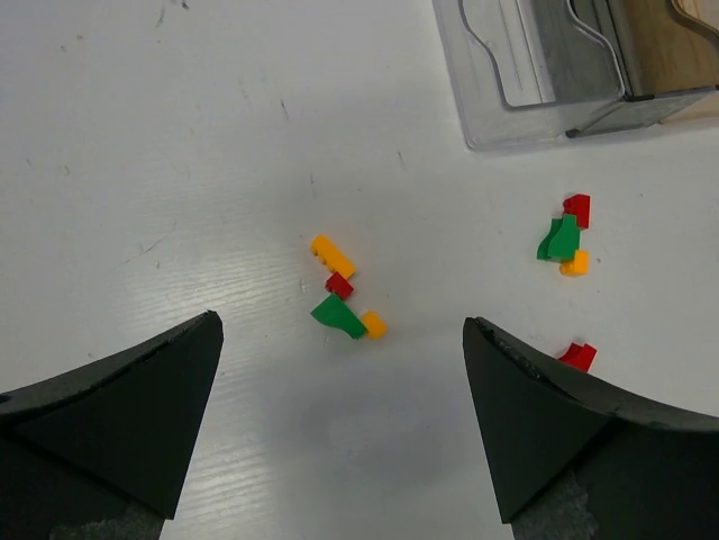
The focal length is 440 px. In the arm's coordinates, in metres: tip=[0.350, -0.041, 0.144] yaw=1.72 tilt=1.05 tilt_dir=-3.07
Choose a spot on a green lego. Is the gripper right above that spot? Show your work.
Green lego: pixel (333, 314)
Going straight down, the gripper lands at: (321, 334)
Error right in the picture ≈ 0.007 m
Error up in the picture ≈ 0.012 m
Picture right, in the arm's axes = (cos(yaw), sin(yaw)) = (cos(1.72), sin(1.72)) = (-0.149, 0.989)
Picture up, in the arm's axes = (-sin(yaw), cos(yaw)) = (-0.989, -0.149)
Move = error right * picture right + error up * picture up = 0.007 * (-0.149, 0.989) + 0.012 * (-0.989, -0.149) = (-0.013, 0.005) m
New position = tip + move = (0.350, -0.041) + (-0.013, 0.005) = (0.337, -0.036) m
Length of the move = sqrt((-0.013)^2 + 0.005^2) = 0.014 m
Lined up (within 0.02 m)? 0.014 < 0.02, so yes
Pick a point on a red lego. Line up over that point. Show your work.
Red lego: pixel (578, 205)
Going straight down, the gripper lands at: (321, 334)
Error right in the picture ≈ 0.176 m
Error up in the picture ≈ 0.091 m
Picture right, in the arm's axes = (cos(yaw), sin(yaw)) = (cos(1.72), sin(1.72)) = (-0.149, 0.989)
Picture up, in the arm's axes = (-sin(yaw), cos(yaw)) = (-0.989, -0.149)
Move = error right * picture right + error up * picture up = 0.176 * (-0.149, 0.989) + 0.091 * (-0.989, -0.149) = (-0.116, 0.161) m
New position = tip + move = (0.350, -0.041) + (-0.116, 0.161) = (0.234, 0.120) m
Length of the move = sqrt((-0.116)^2 + 0.161^2) = 0.198 m
Lined up to begin with (within 0.02 m)? 0.198 >= 0.02, so no
